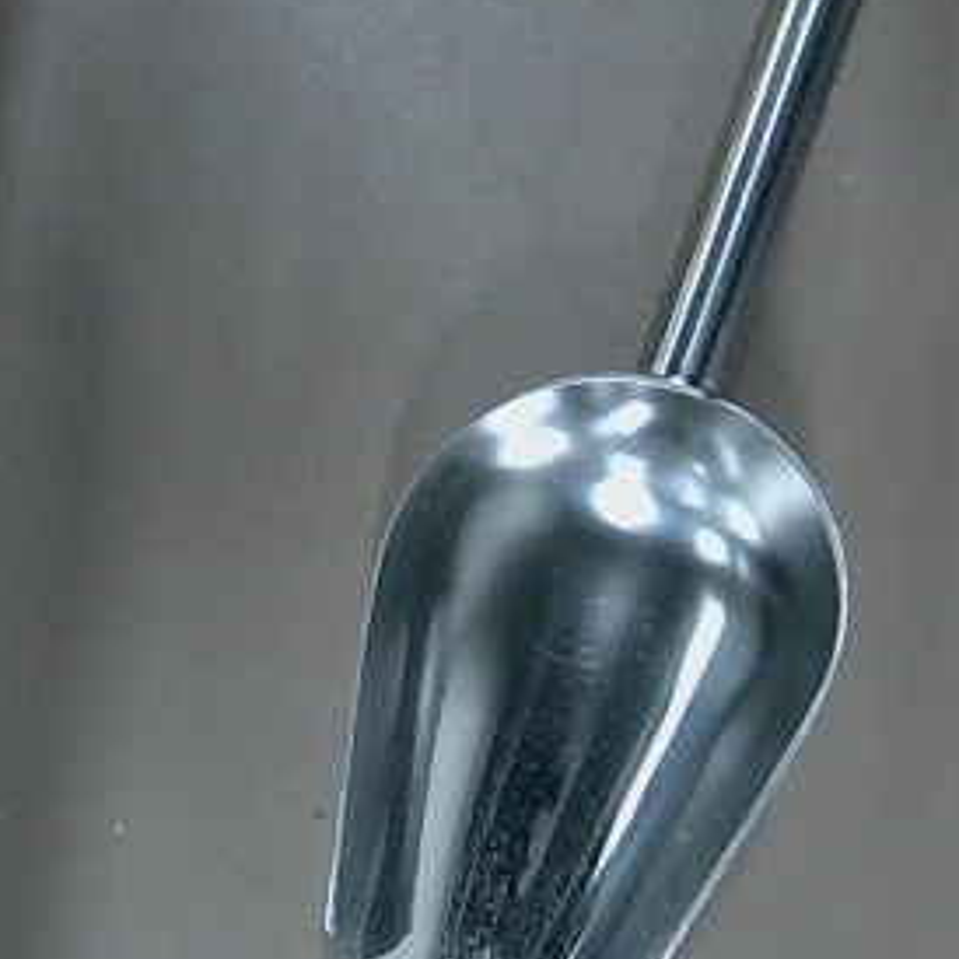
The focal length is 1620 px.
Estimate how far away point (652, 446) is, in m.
0.332
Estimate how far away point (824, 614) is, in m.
0.333
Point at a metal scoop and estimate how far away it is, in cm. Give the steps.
Position in the image: (610, 589)
Edge pixels: (517, 400), (840, 582)
Size in pixels = √((840 - 517)² + (582 - 400)²) = 371 px
Real size ≈ 7.6 cm
Depth = focal length · real size / size in pixels = 1620 · 7.6 / 371 = 33.2 cm
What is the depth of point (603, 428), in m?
0.331
